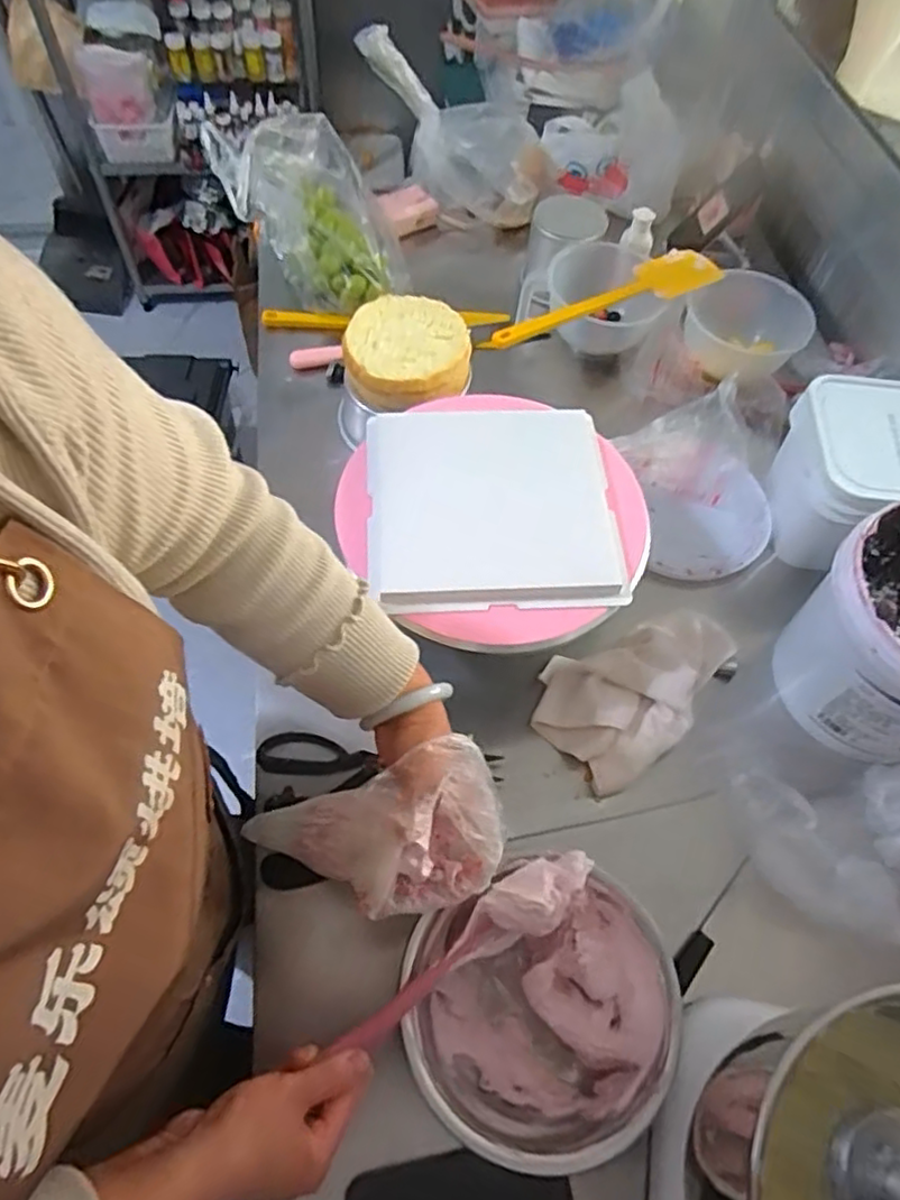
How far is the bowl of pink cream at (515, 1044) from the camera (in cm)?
55.3
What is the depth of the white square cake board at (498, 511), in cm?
68.7
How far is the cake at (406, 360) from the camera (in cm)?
80.5
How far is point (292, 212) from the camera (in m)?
0.897
